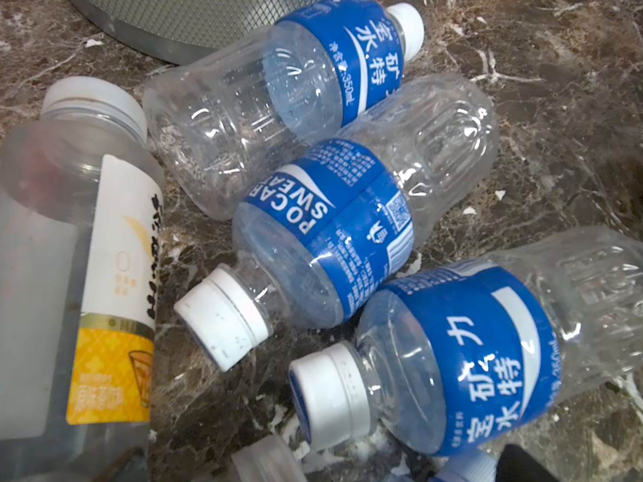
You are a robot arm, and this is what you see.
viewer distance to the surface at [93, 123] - 0.143 meters
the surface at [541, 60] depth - 0.309 meters
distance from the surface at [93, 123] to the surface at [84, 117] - 0.007 meters
